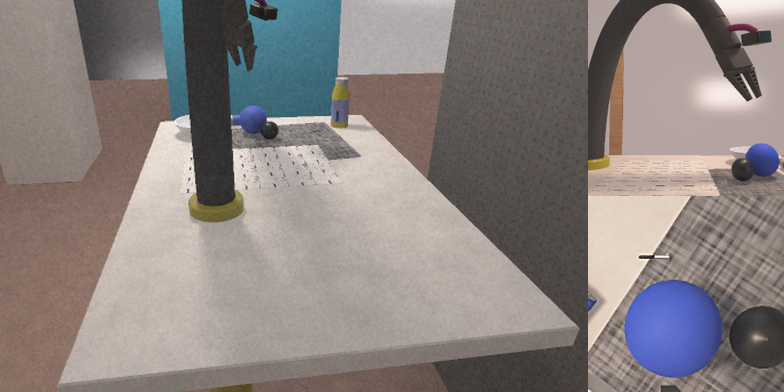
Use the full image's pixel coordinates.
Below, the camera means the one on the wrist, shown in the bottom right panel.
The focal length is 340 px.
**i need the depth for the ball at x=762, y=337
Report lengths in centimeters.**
21.6

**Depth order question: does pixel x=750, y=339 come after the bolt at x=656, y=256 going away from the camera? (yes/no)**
No.

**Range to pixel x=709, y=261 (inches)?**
10.4

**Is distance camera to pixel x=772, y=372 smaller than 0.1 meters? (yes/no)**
No.

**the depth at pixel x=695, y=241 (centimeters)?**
26.7

